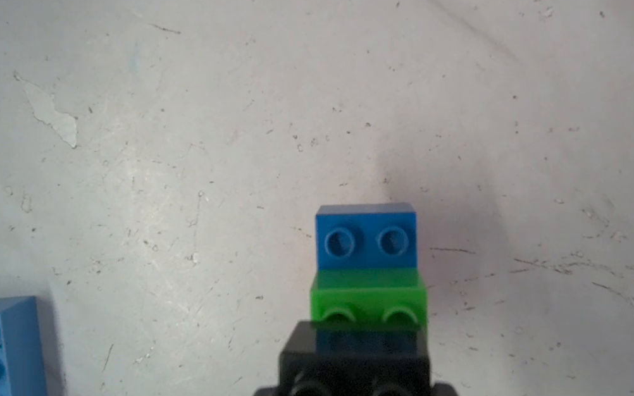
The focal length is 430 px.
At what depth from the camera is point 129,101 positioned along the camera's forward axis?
19.6 cm

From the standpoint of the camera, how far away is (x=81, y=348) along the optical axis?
0.700 feet

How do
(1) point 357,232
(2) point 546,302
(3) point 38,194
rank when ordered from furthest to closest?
(3) point 38,194 > (2) point 546,302 > (1) point 357,232

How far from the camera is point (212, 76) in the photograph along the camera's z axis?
190mm

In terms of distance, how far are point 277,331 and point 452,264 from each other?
8.4 centimetres

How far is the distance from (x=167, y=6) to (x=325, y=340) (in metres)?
0.16

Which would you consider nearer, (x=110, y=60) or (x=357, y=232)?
(x=357, y=232)

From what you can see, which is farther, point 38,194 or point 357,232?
point 38,194

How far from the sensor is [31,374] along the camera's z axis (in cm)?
20.9

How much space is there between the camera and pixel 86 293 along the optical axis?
21.0 centimetres

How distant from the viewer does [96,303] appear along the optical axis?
0.21 metres

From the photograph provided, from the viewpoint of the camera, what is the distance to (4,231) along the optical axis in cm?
21.1

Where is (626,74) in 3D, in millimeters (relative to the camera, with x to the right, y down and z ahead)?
(133, -49, 170)

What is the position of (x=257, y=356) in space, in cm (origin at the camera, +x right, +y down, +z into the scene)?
(-2.6, 6.7, 20.4)

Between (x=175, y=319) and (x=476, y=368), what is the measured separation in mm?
139

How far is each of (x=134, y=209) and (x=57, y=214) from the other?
0.04 meters

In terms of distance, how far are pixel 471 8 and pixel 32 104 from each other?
19.9cm

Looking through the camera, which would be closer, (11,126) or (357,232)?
(357,232)

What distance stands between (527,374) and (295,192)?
0.13 meters

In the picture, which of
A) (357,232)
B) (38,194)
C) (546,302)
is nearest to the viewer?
(357,232)

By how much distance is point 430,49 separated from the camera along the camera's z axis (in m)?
0.18

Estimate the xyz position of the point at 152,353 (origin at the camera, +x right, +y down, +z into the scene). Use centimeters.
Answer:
(-7.5, 6.6, 20.9)

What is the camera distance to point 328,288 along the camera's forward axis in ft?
0.39
